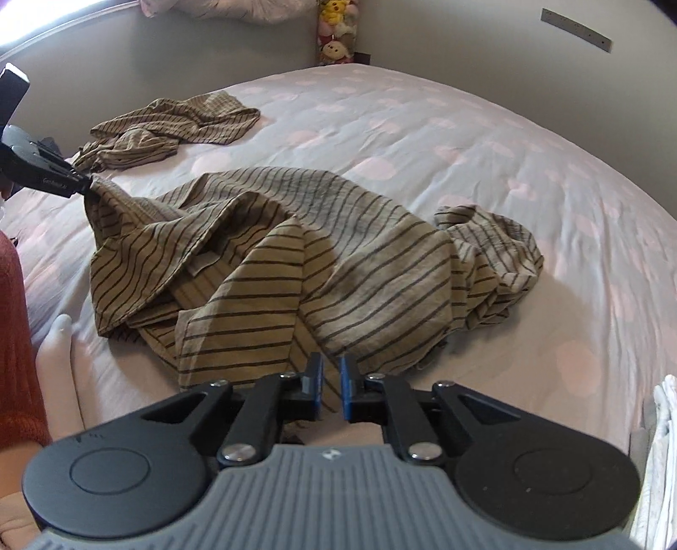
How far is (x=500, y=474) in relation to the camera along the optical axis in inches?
1.82

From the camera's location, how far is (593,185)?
23.13 inches

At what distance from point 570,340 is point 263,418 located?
0.36m

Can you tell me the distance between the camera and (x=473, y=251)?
0.25 meters

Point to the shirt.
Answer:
(275, 262)

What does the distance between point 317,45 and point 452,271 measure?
2.32 metres

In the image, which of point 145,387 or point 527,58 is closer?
point 145,387

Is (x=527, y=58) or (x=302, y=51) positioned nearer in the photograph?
(x=527, y=58)

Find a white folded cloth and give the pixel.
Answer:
(660, 444)

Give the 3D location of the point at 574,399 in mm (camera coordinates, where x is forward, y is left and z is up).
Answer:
(236, -244, -119)

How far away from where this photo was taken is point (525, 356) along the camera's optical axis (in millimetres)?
270

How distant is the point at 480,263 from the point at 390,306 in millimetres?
104

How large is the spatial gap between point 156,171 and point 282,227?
14.19 inches

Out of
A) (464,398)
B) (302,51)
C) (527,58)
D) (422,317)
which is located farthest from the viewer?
(302,51)

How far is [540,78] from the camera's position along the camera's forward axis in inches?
46.56

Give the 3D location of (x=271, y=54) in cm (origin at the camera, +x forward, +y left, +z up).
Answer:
(160.0, 41.6, 146.4)

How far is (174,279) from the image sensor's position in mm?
240

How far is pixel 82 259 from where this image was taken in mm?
298

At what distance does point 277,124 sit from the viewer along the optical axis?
22.04 inches
